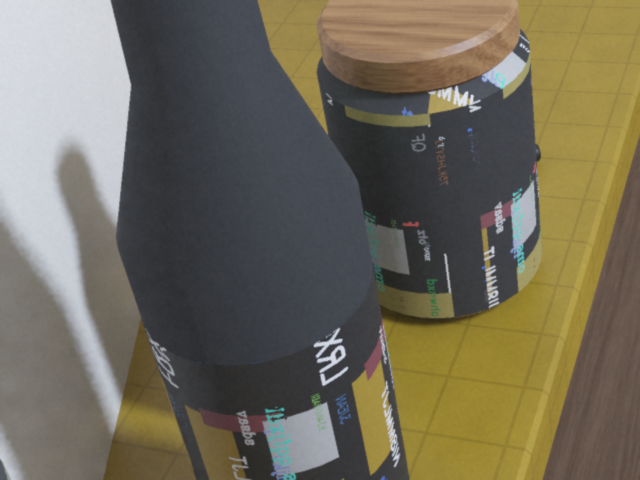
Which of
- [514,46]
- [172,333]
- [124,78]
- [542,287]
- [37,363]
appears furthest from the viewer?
[124,78]

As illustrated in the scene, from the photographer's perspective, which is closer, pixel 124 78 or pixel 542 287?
pixel 542 287

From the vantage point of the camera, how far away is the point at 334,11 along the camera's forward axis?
40.9cm

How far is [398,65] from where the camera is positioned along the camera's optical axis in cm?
37.8

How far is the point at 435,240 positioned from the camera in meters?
0.417

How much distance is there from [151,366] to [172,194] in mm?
207

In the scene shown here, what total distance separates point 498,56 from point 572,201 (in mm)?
123

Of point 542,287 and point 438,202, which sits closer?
point 438,202

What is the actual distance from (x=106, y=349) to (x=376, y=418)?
0.154 metres

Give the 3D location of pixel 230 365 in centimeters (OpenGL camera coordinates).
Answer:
(-2.1, -2.9, -27.7)

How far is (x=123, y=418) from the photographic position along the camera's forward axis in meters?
0.434

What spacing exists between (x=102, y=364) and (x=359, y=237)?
174mm

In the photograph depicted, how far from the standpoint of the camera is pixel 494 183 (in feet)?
1.339

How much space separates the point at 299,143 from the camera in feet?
0.860

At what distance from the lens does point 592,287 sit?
48.0 centimetres

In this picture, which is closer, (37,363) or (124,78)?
(37,363)

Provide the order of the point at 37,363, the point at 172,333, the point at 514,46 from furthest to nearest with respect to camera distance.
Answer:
the point at 514,46 → the point at 37,363 → the point at 172,333

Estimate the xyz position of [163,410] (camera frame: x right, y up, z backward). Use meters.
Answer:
(-0.057, -0.063, -0.434)

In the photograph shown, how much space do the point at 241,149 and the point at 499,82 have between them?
160 millimetres

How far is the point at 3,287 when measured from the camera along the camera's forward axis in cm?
34.3

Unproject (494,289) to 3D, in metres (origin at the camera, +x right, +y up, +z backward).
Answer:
(0.064, -0.018, -0.435)

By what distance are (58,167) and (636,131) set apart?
28.8 centimetres

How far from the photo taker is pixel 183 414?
0.301 metres
